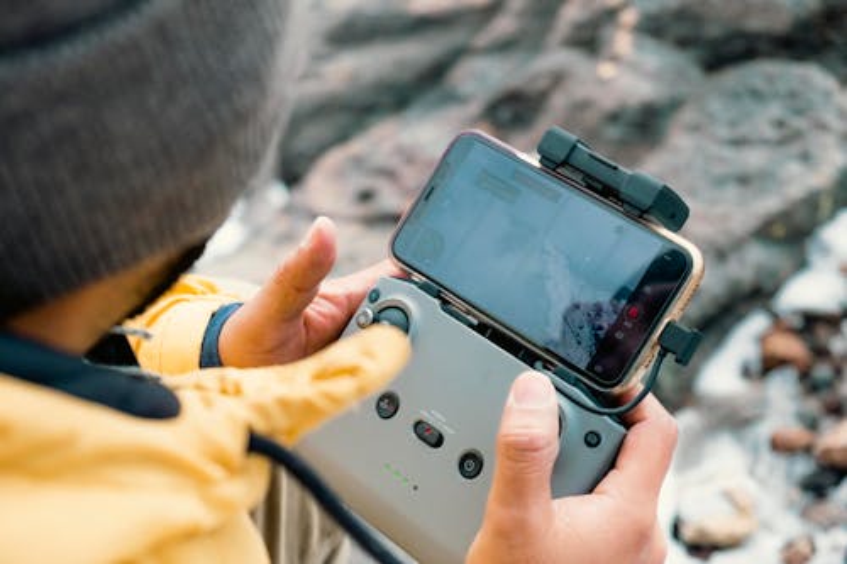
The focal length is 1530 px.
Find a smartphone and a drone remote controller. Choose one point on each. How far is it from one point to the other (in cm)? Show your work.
Smartphone: pixel (544, 261), depth ≈ 75.7 cm
Drone remote controller: pixel (441, 431), depth ≈ 71.3 cm
Gap in the image plane ≈ 9.5 cm
Depth gap = 75.7 − 71.3 = 4.4 cm
Total distance = √(gap in the image plane² + depth gap²) = √(9.5² + 4.4²) = 10.5 cm
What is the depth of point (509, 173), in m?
0.77
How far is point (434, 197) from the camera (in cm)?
77.3
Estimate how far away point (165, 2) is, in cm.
47.0
